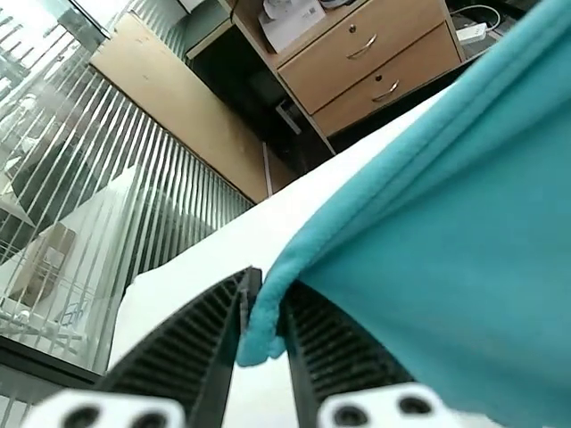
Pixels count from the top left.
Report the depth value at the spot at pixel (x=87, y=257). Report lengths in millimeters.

868

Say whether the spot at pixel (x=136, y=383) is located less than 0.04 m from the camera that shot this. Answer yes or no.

No

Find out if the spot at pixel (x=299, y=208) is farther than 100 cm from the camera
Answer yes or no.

No

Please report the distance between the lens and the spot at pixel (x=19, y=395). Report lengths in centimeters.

61.5

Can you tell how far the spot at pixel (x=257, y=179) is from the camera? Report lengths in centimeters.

172.2

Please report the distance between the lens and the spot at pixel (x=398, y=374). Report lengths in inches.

3.3

